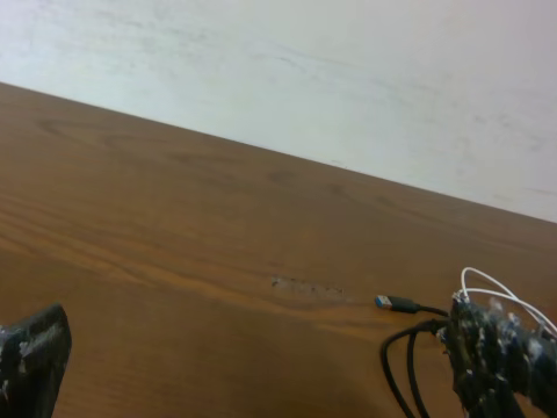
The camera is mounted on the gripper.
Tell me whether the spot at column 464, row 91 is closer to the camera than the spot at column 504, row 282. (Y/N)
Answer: N.
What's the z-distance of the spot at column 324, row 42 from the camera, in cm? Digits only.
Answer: 52.6
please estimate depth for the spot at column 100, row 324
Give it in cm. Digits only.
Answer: 27.1
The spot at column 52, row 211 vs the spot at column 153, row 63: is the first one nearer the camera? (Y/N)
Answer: Y.
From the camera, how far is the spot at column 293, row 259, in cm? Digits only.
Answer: 39.8
